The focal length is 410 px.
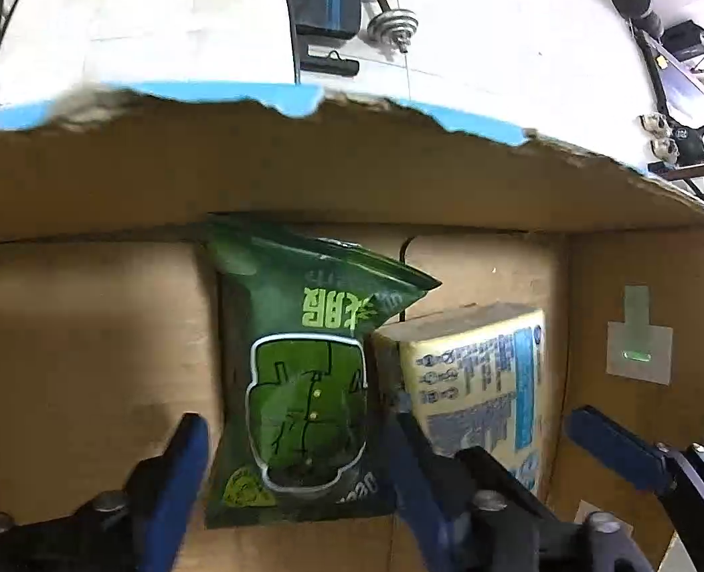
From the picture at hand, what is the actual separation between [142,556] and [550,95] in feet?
5.412

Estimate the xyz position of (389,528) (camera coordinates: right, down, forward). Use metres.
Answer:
(0.024, 0.128, 0.192)

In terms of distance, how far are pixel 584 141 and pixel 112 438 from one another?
1709mm

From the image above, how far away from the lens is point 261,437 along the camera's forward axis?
5.11 inches

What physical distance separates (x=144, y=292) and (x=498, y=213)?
0.142m

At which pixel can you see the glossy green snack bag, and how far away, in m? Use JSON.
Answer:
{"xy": [304, 380], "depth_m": 0.126}

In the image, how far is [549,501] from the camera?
0.228 meters

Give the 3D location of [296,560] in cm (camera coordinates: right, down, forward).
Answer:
(-2.4, 13.8, 17.2)

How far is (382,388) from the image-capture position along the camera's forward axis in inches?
6.09

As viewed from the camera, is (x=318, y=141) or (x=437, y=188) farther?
(x=437, y=188)

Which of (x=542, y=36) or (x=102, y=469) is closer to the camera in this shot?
(x=102, y=469)

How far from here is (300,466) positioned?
0.430 feet

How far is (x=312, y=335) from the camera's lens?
0.409 ft

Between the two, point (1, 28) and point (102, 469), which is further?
point (1, 28)

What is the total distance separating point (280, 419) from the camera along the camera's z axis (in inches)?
5.04

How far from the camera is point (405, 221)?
174 millimetres

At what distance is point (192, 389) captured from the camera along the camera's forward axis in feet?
0.499

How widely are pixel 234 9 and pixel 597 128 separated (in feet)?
5.041

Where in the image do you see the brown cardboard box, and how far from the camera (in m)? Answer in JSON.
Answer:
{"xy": [39, 193], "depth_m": 0.070}
